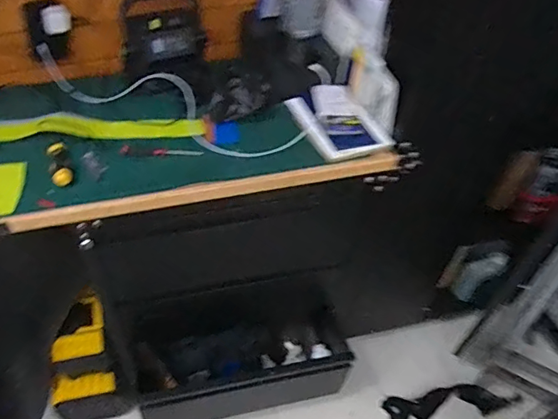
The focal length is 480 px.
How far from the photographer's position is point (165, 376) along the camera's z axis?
134.6 centimetres

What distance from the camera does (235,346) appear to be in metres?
1.382

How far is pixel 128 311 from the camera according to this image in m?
1.268

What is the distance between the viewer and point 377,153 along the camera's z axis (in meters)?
1.053

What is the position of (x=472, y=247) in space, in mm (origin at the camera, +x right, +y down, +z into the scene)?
(581, 127, 1567)

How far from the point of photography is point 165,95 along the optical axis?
3.656 feet

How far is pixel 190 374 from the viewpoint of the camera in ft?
4.281

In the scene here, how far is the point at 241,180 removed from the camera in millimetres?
987

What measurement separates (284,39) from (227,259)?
558mm

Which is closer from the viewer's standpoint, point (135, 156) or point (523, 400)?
point (135, 156)

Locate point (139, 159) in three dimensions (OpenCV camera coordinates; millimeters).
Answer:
(-296, -103, 989)

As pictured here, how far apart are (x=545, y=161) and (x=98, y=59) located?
3.918 feet

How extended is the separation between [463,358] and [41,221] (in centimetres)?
138.0

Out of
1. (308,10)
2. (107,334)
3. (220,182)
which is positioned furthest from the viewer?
(107,334)

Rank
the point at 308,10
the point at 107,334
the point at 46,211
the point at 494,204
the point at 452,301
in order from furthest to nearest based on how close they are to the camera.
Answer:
the point at 452,301, the point at 494,204, the point at 107,334, the point at 308,10, the point at 46,211

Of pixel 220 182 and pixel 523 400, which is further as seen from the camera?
pixel 523 400

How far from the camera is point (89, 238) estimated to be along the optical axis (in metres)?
0.923

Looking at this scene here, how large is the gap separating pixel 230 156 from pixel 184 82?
247 mm

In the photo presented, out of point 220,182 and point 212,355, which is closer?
point 220,182

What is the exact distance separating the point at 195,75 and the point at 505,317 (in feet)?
3.640

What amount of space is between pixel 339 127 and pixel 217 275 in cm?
50.6

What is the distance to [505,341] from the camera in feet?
4.889

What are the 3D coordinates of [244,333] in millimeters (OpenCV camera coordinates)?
(-105, 367, 1382)
